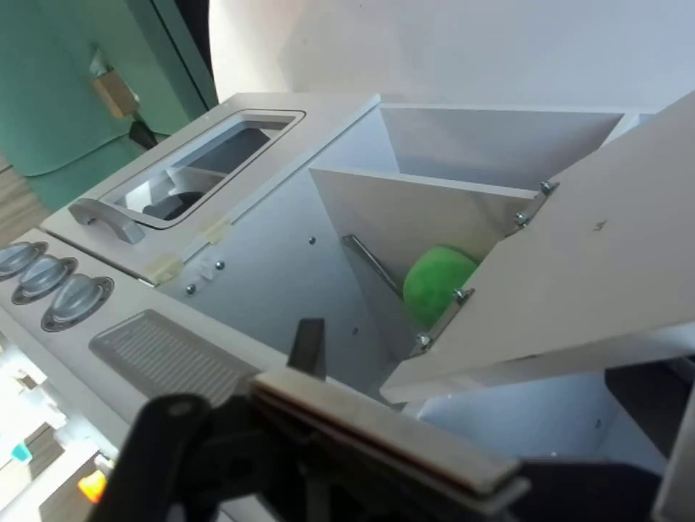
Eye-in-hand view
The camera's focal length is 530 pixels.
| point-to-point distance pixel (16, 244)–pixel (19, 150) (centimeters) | 171.7 |
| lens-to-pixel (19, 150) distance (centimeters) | 198.0 |
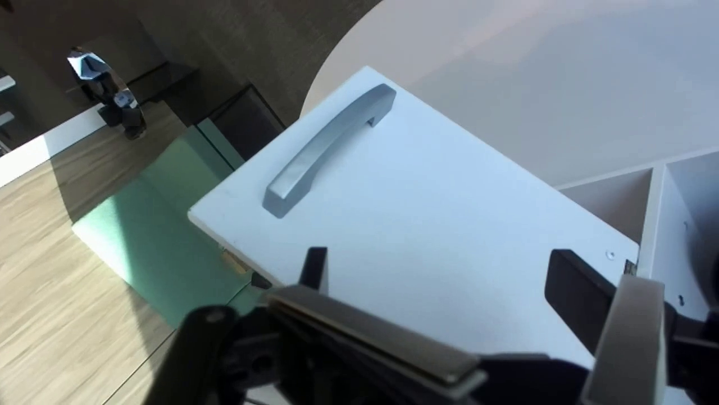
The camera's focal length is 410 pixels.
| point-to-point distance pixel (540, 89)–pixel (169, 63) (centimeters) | 202.5 |
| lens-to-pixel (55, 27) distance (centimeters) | 232.8 |
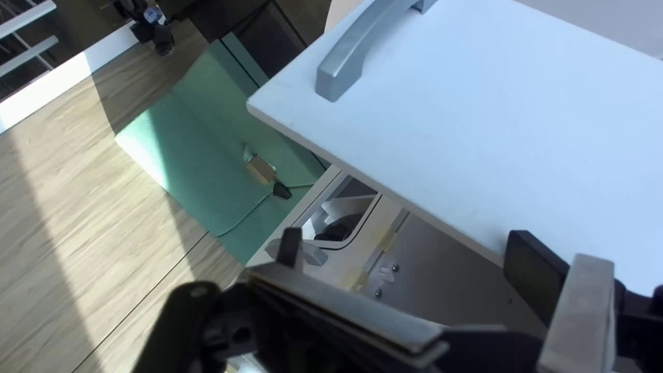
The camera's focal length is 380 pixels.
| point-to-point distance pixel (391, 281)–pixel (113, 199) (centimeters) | 204.1 |
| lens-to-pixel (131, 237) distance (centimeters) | 203.6 |
